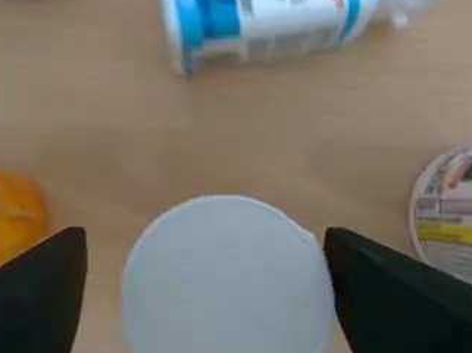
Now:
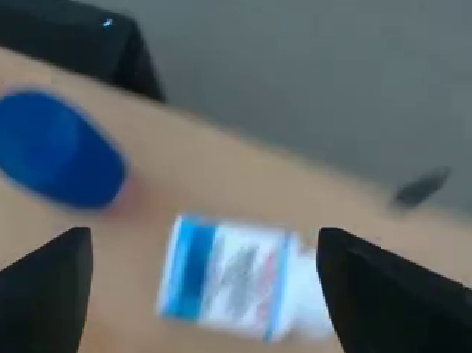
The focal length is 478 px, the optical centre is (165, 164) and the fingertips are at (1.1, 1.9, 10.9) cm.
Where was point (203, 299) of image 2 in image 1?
out of view
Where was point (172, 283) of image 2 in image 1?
out of view
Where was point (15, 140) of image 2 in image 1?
out of view
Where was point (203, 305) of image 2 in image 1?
[240, 4]
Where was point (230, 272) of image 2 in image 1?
out of view
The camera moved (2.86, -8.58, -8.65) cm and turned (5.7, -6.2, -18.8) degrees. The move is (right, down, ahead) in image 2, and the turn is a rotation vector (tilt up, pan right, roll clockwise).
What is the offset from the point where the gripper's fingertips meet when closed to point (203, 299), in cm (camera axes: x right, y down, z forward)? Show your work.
Match in image 1: out of view, so can't triangulate
Estimated depth ≈ 22.0 cm
Right of the camera = (x − centre x) × depth / focal length = (203 − 165) × 22.0 / 478 = 1.7 cm
Down from the camera = (y − centre y) × depth / focal length = (299 − 164) × 22.0 / 478 = 6.2 cm
From the fingertips = (right, down, depth) − fingertips = (1.7, 6.2, 22.0) − (1.1, 1.9, 10.9) = (0.6, 4.3, 11.1) cm
Would closing now pinch that exact spot? no
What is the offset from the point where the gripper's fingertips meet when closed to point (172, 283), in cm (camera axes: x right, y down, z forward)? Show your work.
Match in image 1: out of view, so can't triangulate
Estimated depth ≈ 22.4 cm
Right of the camera = (x − centre x) × depth / focal length = (172 − 165) × 22.4 / 478 = 0.3 cm
Down from the camera = (y − centre y) × depth / focal length = (283 − 164) × 22.4 / 478 = 5.6 cm
From the fingertips = (right, down, depth) − fingertips = (0.3, 5.6, 22.4) − (1.1, 1.9, 10.9) = (-0.8, 3.7, 11.5) cm
Would closing now pinch that exact spot? no
